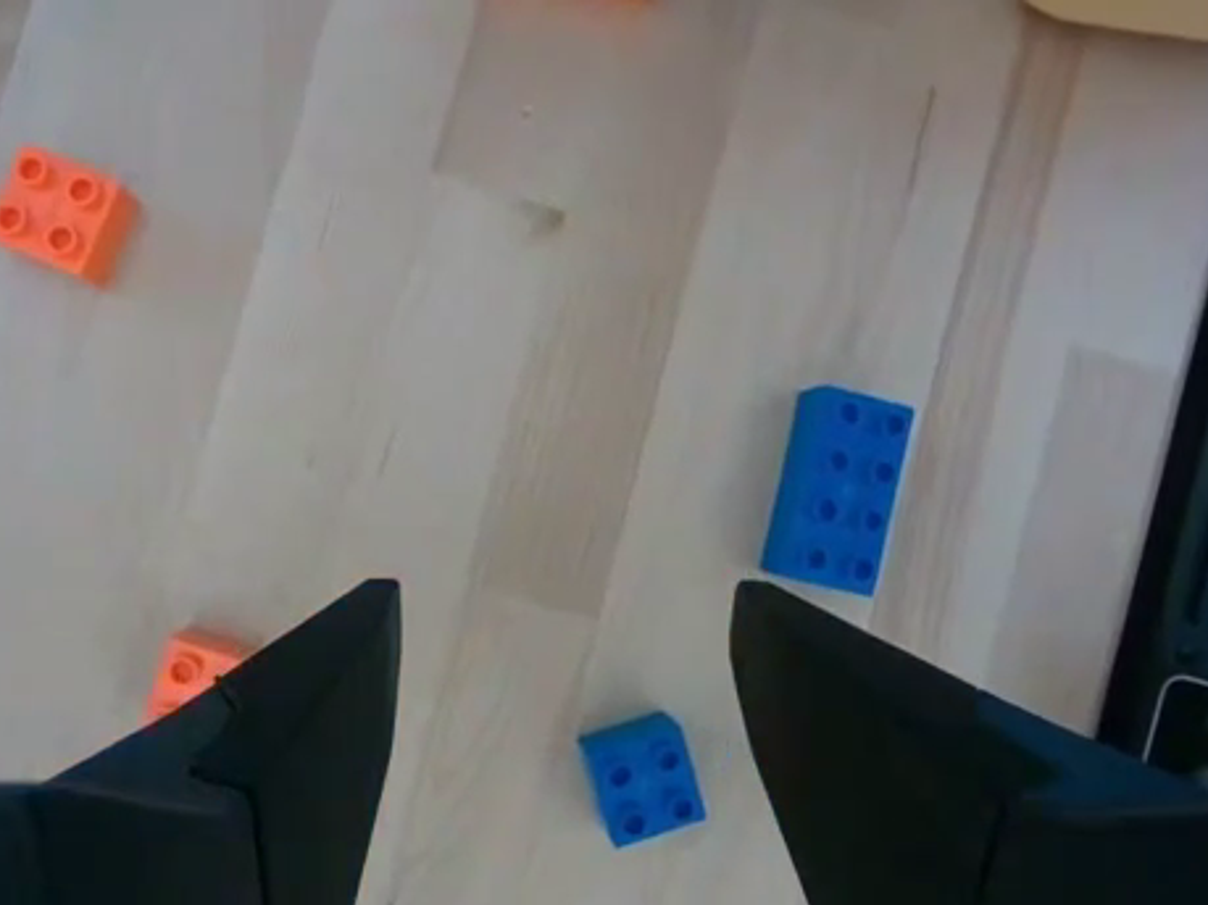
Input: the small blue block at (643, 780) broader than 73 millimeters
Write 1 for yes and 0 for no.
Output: 0
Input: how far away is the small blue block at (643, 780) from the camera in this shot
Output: 0.270 meters.
